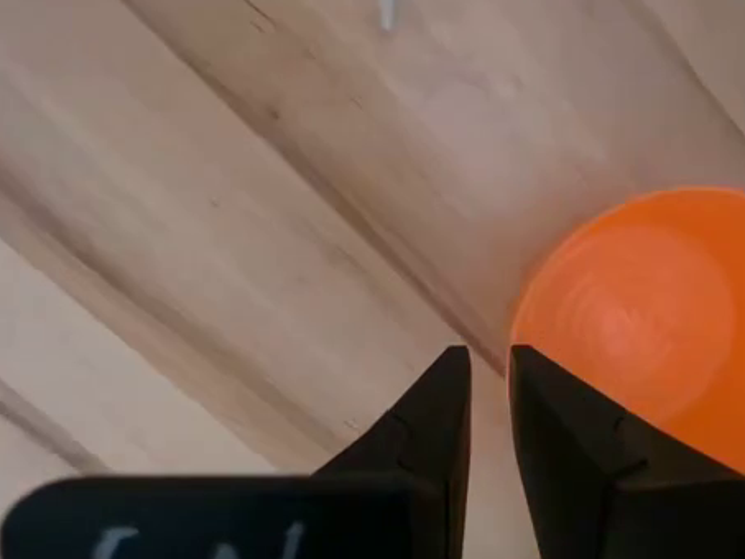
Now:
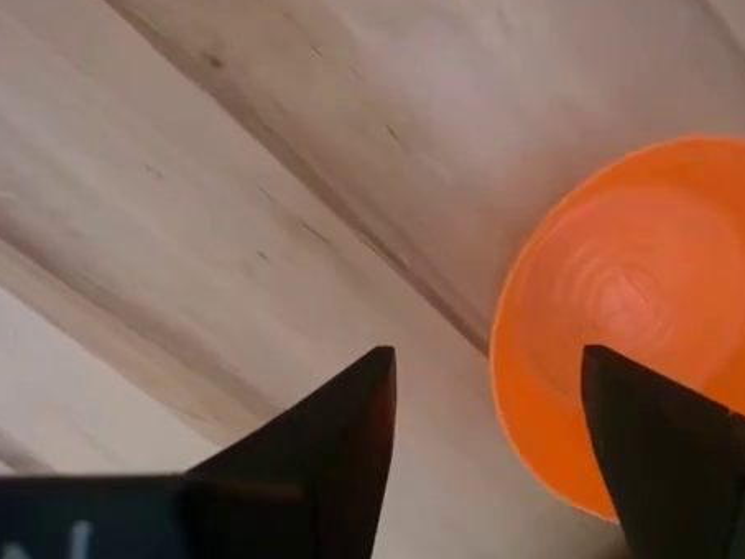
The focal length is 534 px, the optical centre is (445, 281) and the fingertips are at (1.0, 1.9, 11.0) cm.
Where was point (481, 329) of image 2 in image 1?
[494, 348]
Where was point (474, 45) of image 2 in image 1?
[492, 104]
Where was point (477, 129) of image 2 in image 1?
[494, 173]
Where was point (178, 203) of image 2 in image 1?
[234, 232]
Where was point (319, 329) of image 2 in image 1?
[350, 344]
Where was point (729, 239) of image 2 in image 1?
[715, 275]
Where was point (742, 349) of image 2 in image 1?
[726, 373]
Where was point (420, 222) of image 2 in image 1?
[442, 252]
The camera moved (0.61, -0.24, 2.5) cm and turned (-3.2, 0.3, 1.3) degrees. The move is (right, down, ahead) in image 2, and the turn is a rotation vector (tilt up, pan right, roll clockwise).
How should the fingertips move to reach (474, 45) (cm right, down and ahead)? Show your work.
In image 1: (492, 104)
Lens distortion: small
Without the rotation = (492, 104) rotated by (3.2, -0.3, -1.3) degrees = (486, 69)
Parallax in y = 69 - 45 = 24 px
Pixels from centre = 69 - 281 = -212 px
Depth = (focal length · move down - pixels from centre · move ahead) / parallax = (534 · (-0.24) - (-212) · 2.5) / 24 = (-128.16 - (-530)) / 24 = 401.84 / 24 = 16.7 cm
Right of the camera = (x - centre x) · depth / focal length = (474 - 445) · 16.7 / 534 = 0.9 cm
Down from the camera = (y - centre y) · depth / focal length = (45 - 281) · 16.7 / 534 = -7.4 cm
Offset = (right, down, depth) - fingertips = (0.9, -7.4, 16.7) - (1.0, 1.9, 11.0) = (-0.1, -9.3, 5.7) cm
Between the fingers? no
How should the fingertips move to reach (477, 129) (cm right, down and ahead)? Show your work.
In image 1: (494, 173)
Lens distortion: small
Without the rotation = (494, 173) rotated by (3.2, -0.3, -1.3) degrees = (489, 141)
Parallax in x = 489 - 477 = 12 px
Pixels from centre = 489 - 445 = 44 px
Depth = (focal length · move right - pixels from centre · move ahead) / parallax = (534 · 0.61 - 44 · 2.5) / 12 = (325.74 - 110) / 12 = 215.74 / 12 = 18.0 cm
Right of the camera = (x - centre x) · depth / focal length = (477 - 445) · 18.0 / 534 = 1.1 cm
Down from the camera = (y - centre y) · depth / focal length = (129 - 281) · 18.0 / 534 = -5.1 cm
Offset = (right, down, depth) - fingertips = (1.1, -5.1, 18.0) - (1.0, 1.9, 11.0) = (0.1, -7.0, 7.0) cm
Between the fingers? no
